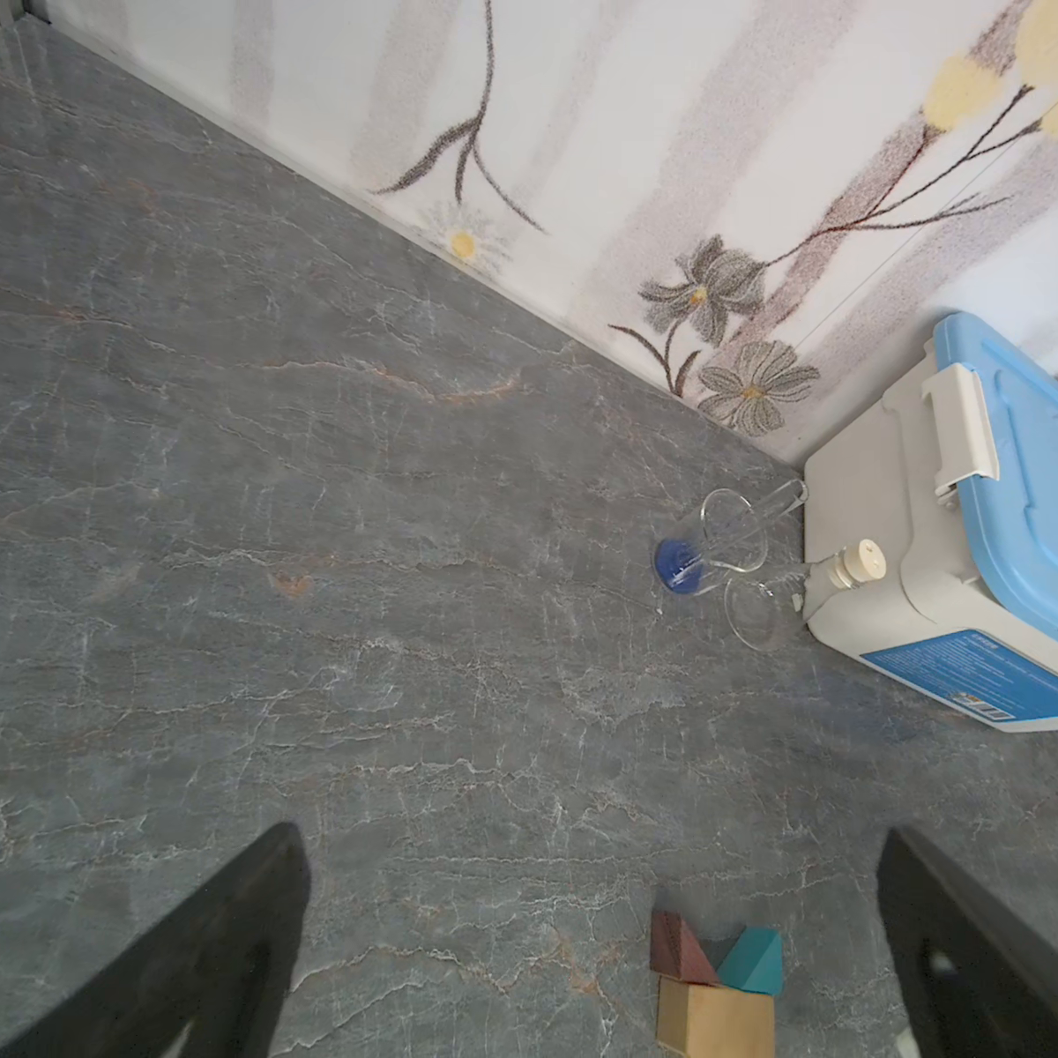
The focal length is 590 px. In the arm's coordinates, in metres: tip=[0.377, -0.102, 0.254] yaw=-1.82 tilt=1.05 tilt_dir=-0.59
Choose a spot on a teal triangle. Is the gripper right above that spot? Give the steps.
Teal triangle: at (749, 972)
Where the gripper would land: (327, 859)
Offset right in the picture ≈ 0.230 m
Offset up in the picture ≈ -0.053 m
Picture right, in the arm's axes = (cos(yaw), sin(yaw)) = (cos(-1.82), sin(-1.82)) = (-0.247, -0.969)
Picture up, in the arm's axes = (-sin(yaw), cos(yaw)) = (0.969, -0.247)
Move = offset right * picture right + offset up * picture up = 0.230 * (-0.247, -0.969) + (-0.053) * (0.969, -0.247) = (-0.108, -0.210) m
Goal = tip + move = (0.377, -0.102) + (-0.108, -0.210) = (0.269, -0.312) m
Distance to move = sqrt((-0.108)^2 + (-0.210)^2) = 0.236 m
Lined up (within 0.02 m)? 0.236 >= 0.02, so no
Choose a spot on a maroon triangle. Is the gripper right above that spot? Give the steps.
Maroon triangle: at (679, 960)
Where the gripper would land: (327, 859)
Offset right in the picture ≈ 0.181 m
Offset up in the picture ≈ -0.045 m
Picture right, in the arm's axes = (cos(yaw), sin(yaw)) = (cos(-1.82), sin(-1.82)) = (-0.247, -0.969)
Picture up, in the arm's axes = (-sin(yaw), cos(yaw)) = (0.969, -0.247)
Move = offset right * picture right + offset up * picture up = 0.181 * (-0.247, -0.969) + (-0.045) * (0.969, -0.247) = (-0.088, -0.164) m
Goal = tip + move = (0.377, -0.102) + (-0.088, -0.164) = (0.289, -0.266) m
Distance to move = sqrt((-0.088)^2 + (-0.164)^2) = 0.186 m
Lined up (within 0.02 m)? 0.186 >= 0.02, so no
